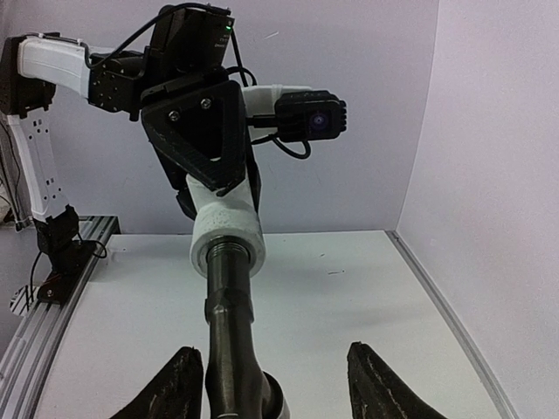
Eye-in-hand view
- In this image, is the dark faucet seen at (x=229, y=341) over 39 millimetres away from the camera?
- yes
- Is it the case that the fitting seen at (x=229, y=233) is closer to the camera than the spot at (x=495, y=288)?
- yes
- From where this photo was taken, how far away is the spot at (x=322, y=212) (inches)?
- ~29.1 inches
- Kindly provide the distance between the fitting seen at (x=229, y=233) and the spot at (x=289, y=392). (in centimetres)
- ~34.8 centimetres
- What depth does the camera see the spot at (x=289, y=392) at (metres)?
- ~0.376 metres
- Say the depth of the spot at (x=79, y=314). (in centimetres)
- ~45.1 centimetres
